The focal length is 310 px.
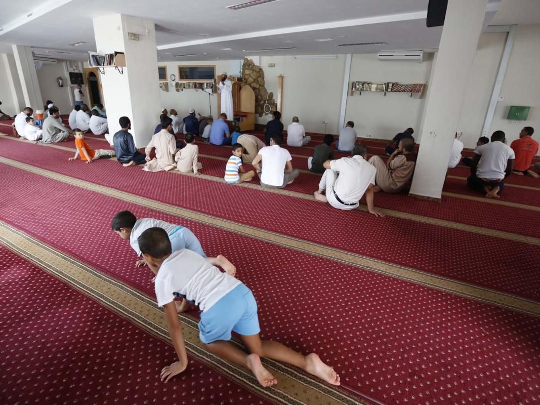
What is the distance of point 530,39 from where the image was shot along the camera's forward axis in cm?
647

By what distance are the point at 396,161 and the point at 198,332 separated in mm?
3295

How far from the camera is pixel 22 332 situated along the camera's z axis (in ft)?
5.43

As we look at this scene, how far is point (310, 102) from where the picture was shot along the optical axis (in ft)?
31.6

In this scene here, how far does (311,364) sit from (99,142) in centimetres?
735

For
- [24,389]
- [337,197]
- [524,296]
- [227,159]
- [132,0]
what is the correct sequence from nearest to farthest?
[24,389]
[524,296]
[337,197]
[132,0]
[227,159]

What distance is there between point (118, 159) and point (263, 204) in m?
2.90

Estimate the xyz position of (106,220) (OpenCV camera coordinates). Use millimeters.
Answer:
(-1594, 175, 3006)

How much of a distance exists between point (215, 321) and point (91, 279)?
1286 millimetres

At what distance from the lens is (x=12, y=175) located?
4.33m

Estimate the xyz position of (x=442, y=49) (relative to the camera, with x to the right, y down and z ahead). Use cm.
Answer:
(182, -161, 327)

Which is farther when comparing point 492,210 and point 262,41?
point 262,41

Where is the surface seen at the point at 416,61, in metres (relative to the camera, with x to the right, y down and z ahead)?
(3.67, -3.54, 7.78)

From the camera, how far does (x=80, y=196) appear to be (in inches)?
143

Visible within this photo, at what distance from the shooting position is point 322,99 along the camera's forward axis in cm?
941

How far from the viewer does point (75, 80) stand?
1388 centimetres

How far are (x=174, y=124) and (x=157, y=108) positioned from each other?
186 centimetres

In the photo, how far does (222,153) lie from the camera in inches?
240

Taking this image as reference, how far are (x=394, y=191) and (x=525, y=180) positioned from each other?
2625mm

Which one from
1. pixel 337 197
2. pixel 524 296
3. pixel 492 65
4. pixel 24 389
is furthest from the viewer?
pixel 492 65

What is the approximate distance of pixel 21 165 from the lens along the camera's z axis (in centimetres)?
488

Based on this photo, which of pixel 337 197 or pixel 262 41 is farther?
pixel 262 41

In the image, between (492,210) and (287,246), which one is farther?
(492,210)
